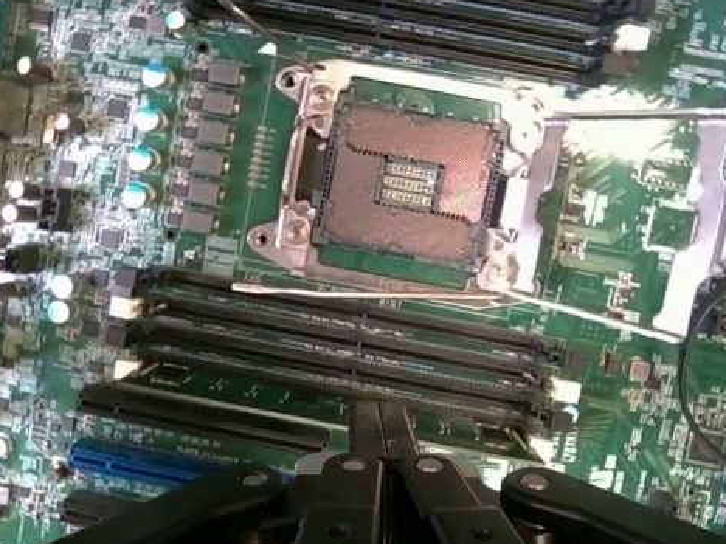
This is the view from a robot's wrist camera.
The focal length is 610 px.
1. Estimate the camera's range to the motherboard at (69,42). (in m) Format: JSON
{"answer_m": 0.207}
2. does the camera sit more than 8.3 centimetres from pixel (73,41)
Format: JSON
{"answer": true}
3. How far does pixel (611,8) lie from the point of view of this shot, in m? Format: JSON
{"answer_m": 0.195}
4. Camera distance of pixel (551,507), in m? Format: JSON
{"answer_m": 0.100}
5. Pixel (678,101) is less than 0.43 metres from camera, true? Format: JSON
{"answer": true}
